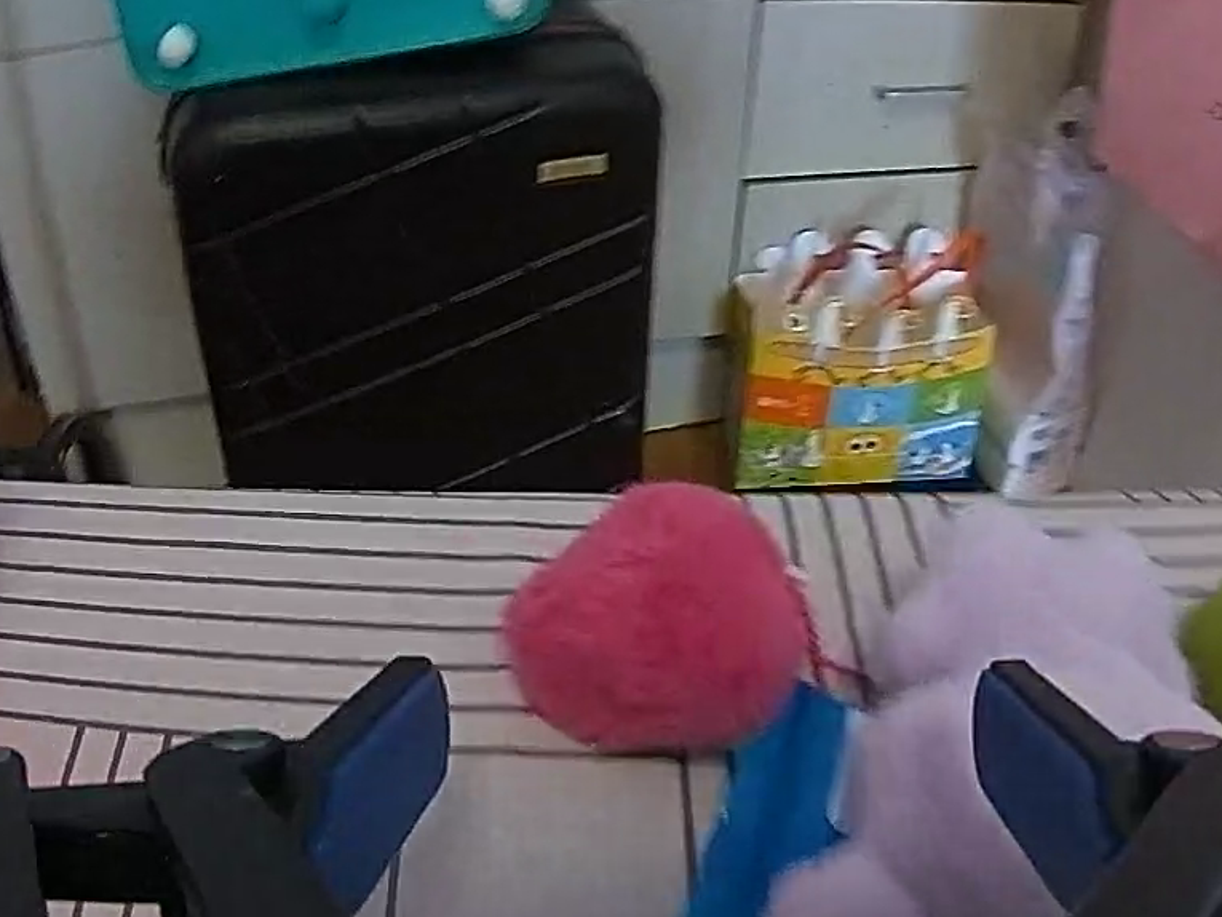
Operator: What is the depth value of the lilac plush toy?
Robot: around 6.6 in
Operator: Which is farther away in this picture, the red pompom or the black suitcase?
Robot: the black suitcase
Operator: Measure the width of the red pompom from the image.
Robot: around 2.2 in
